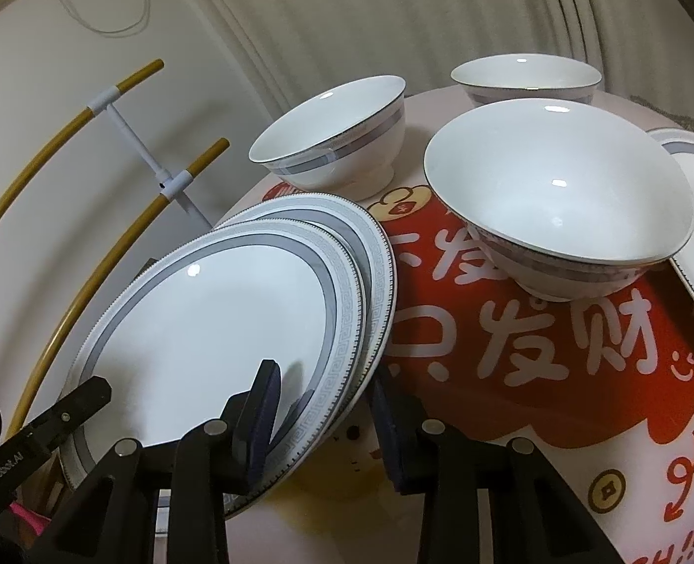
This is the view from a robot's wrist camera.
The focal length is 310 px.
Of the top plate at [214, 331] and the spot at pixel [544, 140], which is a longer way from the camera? The top plate at [214, 331] sits farther back.
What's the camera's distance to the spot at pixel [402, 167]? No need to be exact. It's about 9 inches away.
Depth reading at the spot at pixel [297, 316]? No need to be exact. That's 6 inches.
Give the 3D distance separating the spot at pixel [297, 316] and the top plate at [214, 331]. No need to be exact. It comes to 2 inches.
